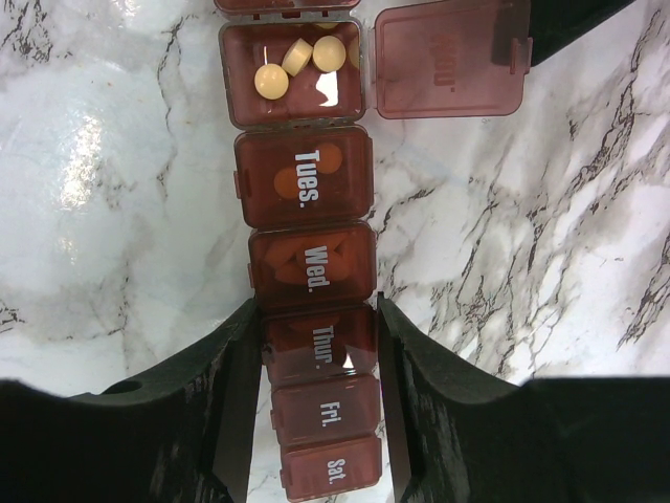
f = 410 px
Could you estimate how much farther the point at (299, 364) is from the camera than the point at (420, 42)? Round it.
4 cm
Could you estimate how much farther the point at (266, 329) is from the camera than the point at (391, 385)? Round it.
4 cm
Could you estimate how much farther the point at (584, 193) is from the camera than the point at (158, 74)? Round it.
4 cm
Distance, the point at (584, 193) to the point at (391, 385)? Round it.
13 cm
how far is the point at (299, 364) from the point at (420, 42) in real life
Round it.
10 cm
distance the point at (266, 329) and the point at (645, 27)
Round it.
17 cm
What's the camera's distance to the point at (645, 27)? Round it.
15 cm
